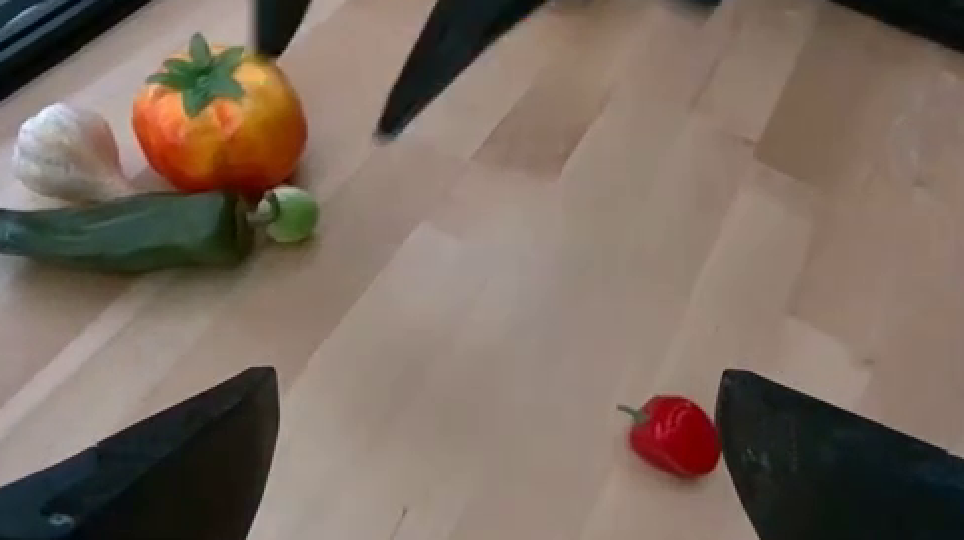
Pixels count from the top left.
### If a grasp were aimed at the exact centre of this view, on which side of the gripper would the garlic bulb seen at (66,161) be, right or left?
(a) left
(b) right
a

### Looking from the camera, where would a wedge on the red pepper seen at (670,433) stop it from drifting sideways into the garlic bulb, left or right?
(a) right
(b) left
b

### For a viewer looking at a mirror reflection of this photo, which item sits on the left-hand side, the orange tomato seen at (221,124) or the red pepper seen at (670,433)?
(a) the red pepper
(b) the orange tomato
a

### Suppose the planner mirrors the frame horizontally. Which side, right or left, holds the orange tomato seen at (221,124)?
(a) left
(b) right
b

